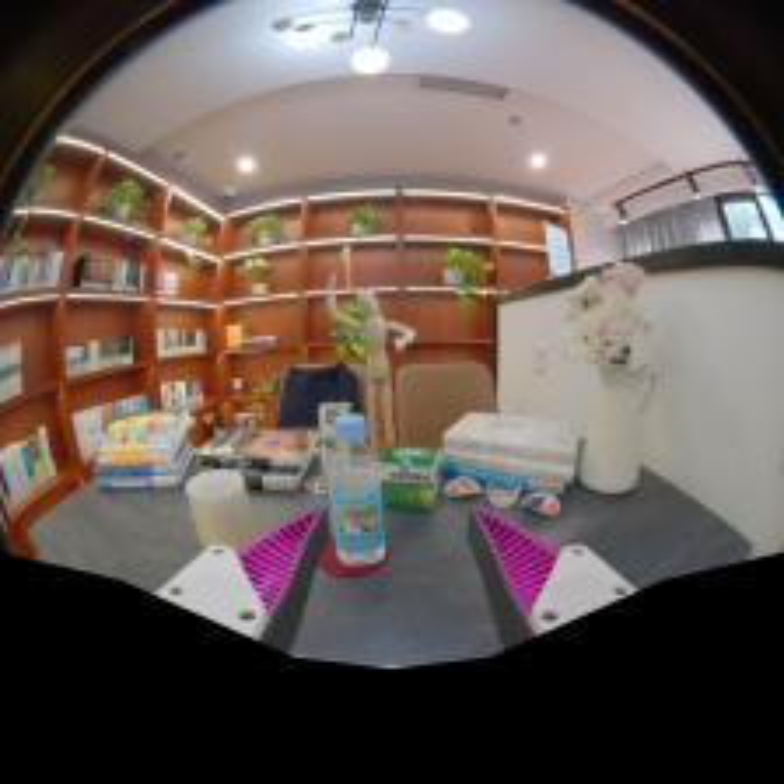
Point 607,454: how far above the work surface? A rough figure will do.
7 centimeters.

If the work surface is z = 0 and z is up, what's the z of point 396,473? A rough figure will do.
6 centimeters.

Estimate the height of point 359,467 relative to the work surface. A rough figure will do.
14 centimeters.

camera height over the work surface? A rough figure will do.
25 centimeters.

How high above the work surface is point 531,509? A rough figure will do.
0 centimeters.

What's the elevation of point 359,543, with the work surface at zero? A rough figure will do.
6 centimeters.

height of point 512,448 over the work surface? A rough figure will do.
7 centimeters.

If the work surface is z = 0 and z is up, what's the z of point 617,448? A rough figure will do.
9 centimeters.

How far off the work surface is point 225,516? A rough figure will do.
6 centimeters.

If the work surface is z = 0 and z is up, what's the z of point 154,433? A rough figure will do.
9 centimeters.

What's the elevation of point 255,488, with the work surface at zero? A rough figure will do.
0 centimeters.

